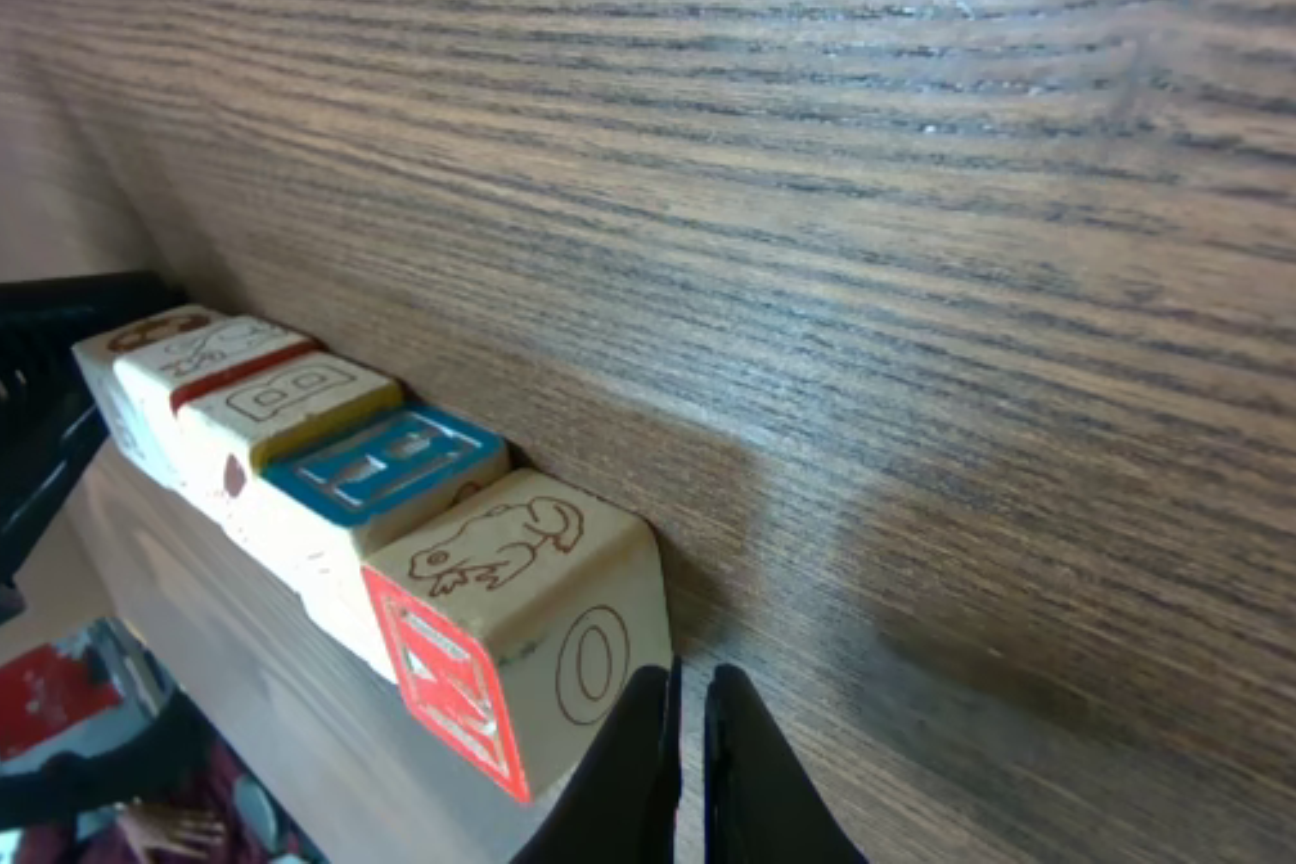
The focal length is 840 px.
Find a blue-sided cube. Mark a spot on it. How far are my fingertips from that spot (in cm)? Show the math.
Where the fingertips would meet: pixel (690, 704), depth ≈ 9.5 cm
Blue-sided cube: pixel (394, 469), depth ≈ 13.0 cm
Forward = object depth - fingertip depth = 13.0 - 9.5 = 3.5 cm
Right of the fingertips ≈ -4.6 cm
Down from the fingertips ≈ -2.4 cm
Total distance = sqrt(forward^2 + right^2 + down^2) = sqrt(3.5^2 + (-4.6)^2 + (-2.4)^2) = 6.3 cm
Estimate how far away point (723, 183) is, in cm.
8.5
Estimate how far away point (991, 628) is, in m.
0.087
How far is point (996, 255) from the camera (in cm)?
7.0
